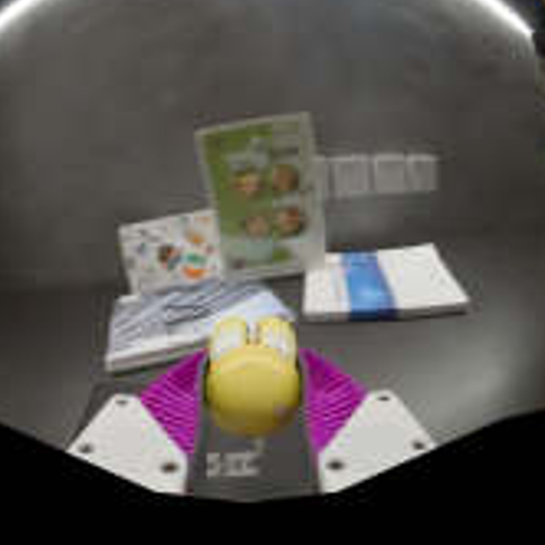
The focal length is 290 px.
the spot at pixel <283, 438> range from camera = 0.270 metres
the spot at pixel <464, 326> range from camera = 0.390 metres
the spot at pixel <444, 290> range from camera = 0.454 metres
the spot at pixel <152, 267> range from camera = 0.581 metres
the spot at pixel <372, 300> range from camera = 0.461 metres
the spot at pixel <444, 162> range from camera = 0.614 metres
